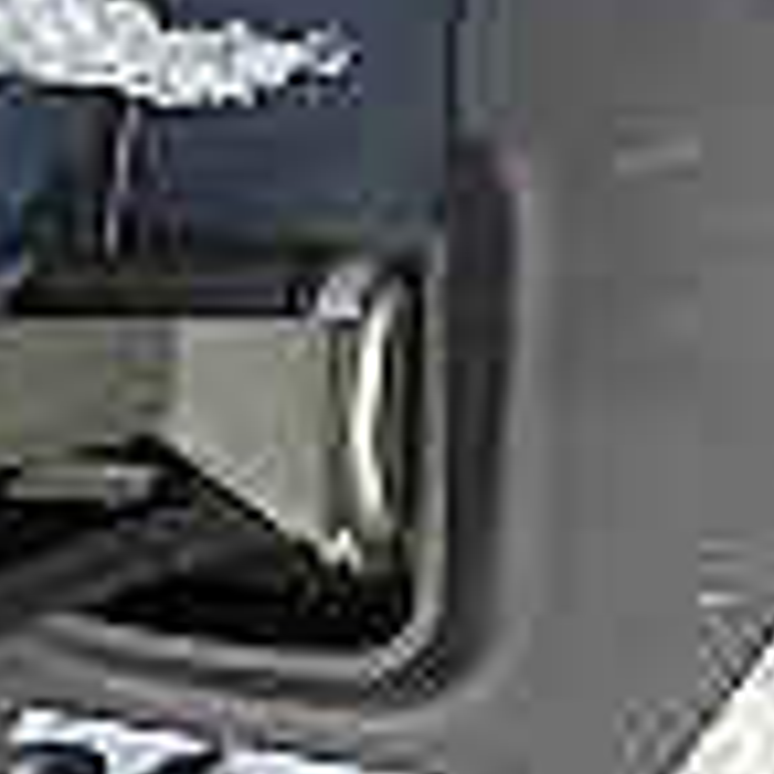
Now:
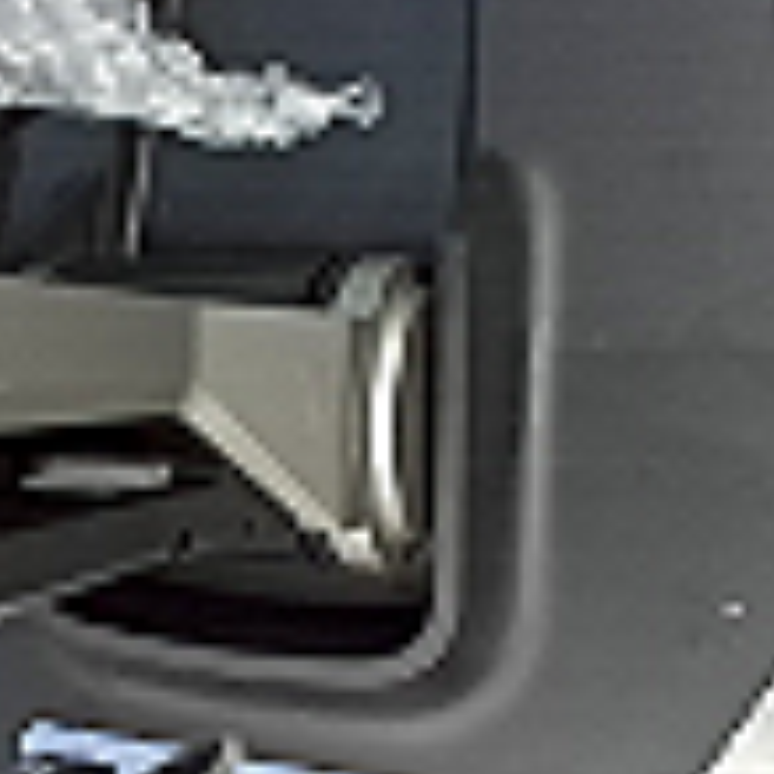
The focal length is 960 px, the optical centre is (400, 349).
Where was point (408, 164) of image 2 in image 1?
[386, 140]
